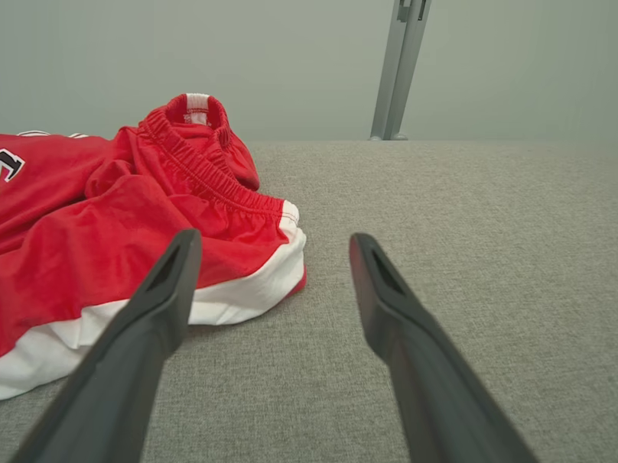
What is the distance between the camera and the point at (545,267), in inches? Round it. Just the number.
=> 11
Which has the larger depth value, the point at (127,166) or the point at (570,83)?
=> point at (570,83)
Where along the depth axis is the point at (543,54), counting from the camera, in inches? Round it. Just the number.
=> 30
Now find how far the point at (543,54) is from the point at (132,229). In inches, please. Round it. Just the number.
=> 34
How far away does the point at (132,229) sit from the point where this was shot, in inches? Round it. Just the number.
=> 8
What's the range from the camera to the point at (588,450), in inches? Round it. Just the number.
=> 8
